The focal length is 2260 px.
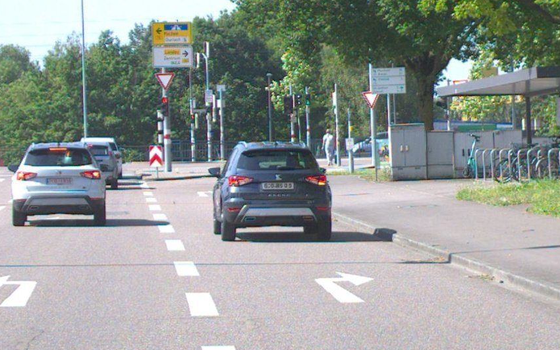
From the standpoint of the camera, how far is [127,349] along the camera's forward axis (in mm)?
16999

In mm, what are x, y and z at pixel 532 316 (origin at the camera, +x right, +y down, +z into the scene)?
(2179, 1215, 19385)

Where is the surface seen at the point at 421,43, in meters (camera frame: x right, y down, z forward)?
(4.25, -3.91, 67.35)

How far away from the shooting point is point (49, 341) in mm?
17591

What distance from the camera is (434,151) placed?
212ft

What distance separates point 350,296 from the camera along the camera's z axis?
22196 mm

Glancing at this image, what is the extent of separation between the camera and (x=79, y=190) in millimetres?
40808

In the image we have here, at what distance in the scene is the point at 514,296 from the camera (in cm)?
2194

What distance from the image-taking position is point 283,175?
112ft

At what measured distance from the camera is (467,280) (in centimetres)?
2449

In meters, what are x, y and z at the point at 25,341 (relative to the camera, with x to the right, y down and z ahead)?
(-1.97, 1.28, 17.59)

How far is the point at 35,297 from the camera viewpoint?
73.0 ft
